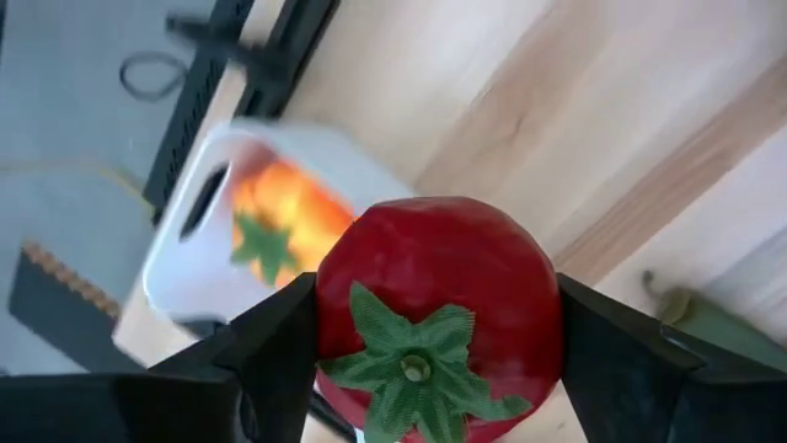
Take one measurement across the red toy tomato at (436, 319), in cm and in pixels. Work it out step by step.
Actual size ≈ 5.4 cm
Endpoints: (319, 319), (560, 319)
Size in the image = 560 - 319 = 241 px
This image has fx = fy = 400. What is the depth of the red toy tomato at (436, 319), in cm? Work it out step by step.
Distance from the camera = focal length · actual size / size in the image = 400 · 5.4 / 241 = 9.0 cm
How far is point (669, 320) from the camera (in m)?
0.23
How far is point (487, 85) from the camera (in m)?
0.22
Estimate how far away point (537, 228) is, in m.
0.25
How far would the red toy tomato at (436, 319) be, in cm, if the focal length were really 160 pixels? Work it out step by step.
Distance from the camera = focal length · actual size / size in the image = 160 · 5.4 / 241 = 3.6 cm
